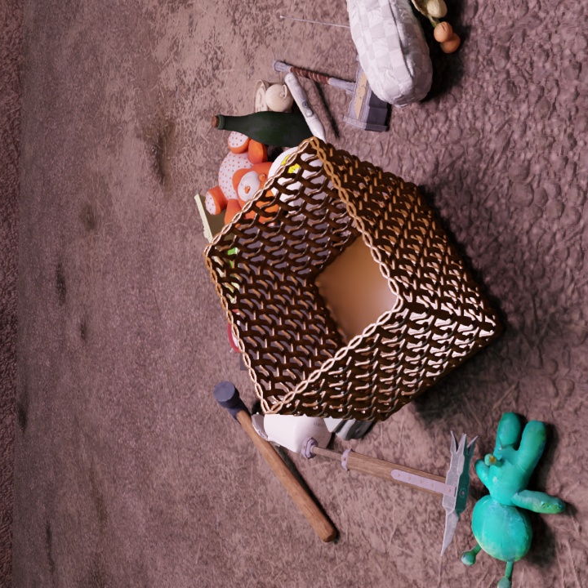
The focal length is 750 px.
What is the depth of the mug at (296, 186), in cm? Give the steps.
Edges: (287, 150), (319, 210)
Actual span across the view ≈ 10.6 cm
Span in the image = √((319 - 287)² + (210 - 150)²) = 68 px
Depth = focal length × actual span / span in the image = 750 × 10.6 / 68 = 116.9 cm
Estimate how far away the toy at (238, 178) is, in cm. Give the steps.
Edges: (258, 141), (225, 224)
Actual span across the view ≈ 15.2 cm
Span in the image = √((258 - 225)² + (224 - 141)²) = 89 px
Depth = focal length × actual span / span in the image = 750 × 15.2 / 89 = 128.1 cm
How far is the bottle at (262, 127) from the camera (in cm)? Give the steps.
Edges: (213, 127), (310, 129)
Actual span across the view ≈ 15.1 cm
Span in the image = √((310 - 213)² + (129 - 127)²) = 97 px
Depth = focal length × actual span / span in the image = 750 × 15.1 / 97 = 116.8 cm
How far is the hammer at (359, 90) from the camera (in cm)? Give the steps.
Edges: (281, 60), (379, 132)
Actual span across the view ≈ 18.6 cm
Span in the image = √((379 - 281)² + (132 - 60)²) = 122 px
Depth = focal length × actual span / span in the image = 750 × 18.6 / 122 = 114.3 cm
